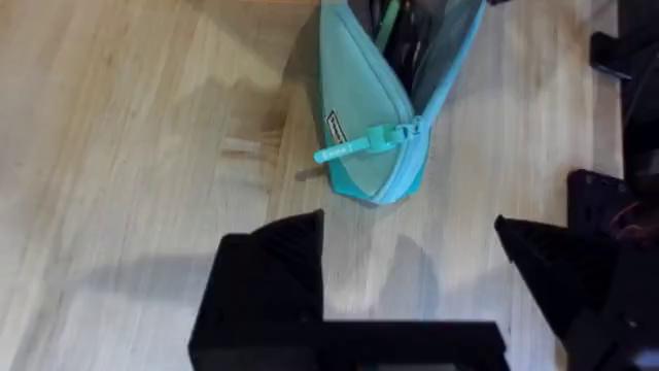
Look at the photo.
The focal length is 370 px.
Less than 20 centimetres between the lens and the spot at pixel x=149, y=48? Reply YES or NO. NO
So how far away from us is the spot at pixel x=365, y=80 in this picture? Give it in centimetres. 25.2
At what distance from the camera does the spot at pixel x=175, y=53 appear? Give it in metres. 0.311
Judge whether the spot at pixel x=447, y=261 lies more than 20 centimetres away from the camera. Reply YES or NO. YES
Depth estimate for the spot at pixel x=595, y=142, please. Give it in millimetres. 395
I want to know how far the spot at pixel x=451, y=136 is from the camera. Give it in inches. 14.0
